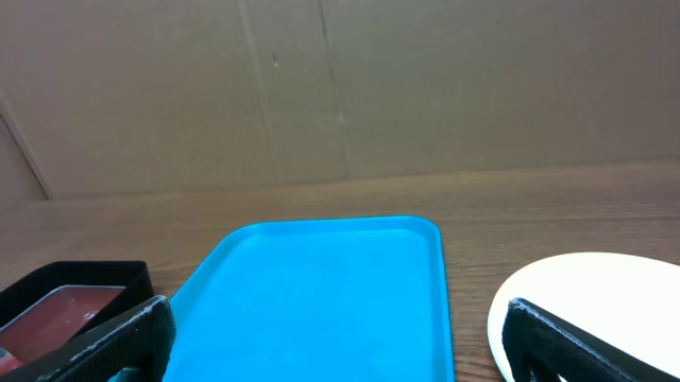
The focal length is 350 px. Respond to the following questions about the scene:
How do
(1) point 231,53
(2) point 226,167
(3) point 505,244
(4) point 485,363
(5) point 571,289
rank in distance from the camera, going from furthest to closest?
(2) point 226,167
(1) point 231,53
(3) point 505,244
(5) point 571,289
(4) point 485,363

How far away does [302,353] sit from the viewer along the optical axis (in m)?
0.310

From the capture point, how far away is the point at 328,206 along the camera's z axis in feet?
1.877

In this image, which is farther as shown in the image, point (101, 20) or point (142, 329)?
point (101, 20)

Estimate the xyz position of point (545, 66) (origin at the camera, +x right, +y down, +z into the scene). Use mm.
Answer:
(309, -183, 506)

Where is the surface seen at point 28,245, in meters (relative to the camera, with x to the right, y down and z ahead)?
(-0.588, 0.107, 0.650)

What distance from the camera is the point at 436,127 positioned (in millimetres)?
584

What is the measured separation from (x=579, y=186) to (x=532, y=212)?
0.330 feet

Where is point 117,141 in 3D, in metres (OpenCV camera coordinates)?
(-0.493, -0.108, 0.768)

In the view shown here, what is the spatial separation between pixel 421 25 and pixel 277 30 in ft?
0.776

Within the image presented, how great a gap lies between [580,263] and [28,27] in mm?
1016

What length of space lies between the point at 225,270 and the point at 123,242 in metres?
0.257

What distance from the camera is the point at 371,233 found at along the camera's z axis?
469 millimetres

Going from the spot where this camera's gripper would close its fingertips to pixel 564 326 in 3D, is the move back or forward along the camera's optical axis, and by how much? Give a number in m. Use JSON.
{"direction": "back", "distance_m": 0.022}

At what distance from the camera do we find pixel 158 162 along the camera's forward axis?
0.765 m

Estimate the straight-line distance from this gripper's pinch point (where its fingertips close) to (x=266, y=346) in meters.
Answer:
0.265

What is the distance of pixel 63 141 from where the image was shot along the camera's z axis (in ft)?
2.657

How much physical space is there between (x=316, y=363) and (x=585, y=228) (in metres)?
0.342

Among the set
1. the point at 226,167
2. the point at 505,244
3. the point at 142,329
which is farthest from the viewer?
the point at 226,167

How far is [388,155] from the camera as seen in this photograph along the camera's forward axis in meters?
0.627

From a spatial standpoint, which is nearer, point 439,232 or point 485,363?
point 485,363

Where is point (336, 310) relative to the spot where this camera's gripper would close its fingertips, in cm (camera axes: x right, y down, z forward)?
(0.0, 8.8, 25.5)

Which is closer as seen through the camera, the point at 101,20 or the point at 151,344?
the point at 151,344

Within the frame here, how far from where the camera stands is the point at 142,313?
0.265 feet

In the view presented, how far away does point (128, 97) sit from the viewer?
0.711m

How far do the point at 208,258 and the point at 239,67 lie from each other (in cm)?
35.6

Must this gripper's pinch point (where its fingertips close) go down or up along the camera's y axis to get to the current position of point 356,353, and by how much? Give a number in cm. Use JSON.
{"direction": "down", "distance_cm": 10.8}
